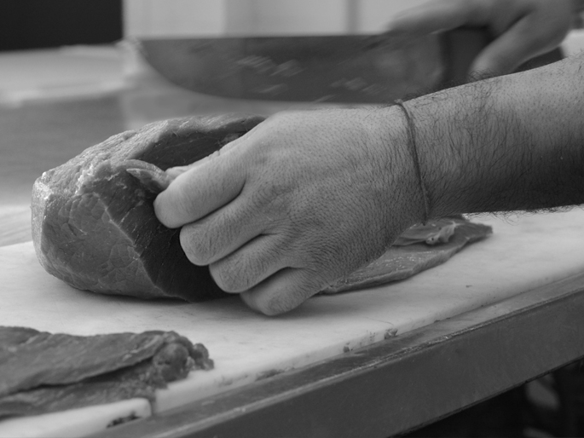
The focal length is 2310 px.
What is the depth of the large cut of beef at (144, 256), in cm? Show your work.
Edges: (36, 256), (491, 227)
Actual size ≈ 21.6 cm
Size in pixels = √((491 - 36)² + (256 - 227)²) = 456 px
Depth = focal length × actual size / size in pixels = 2310 × 21.6 / 456 = 109.4 cm
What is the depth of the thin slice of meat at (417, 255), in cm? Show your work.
Edges: (321, 293), (482, 223)
Actual size ≈ 8.9 cm
Size in pixels = √((482 - 321)² + (293 - 223)²) = 176 px
Depth = focal length × actual size / size in pixels = 2310 × 8.9 / 176 = 116.8 cm
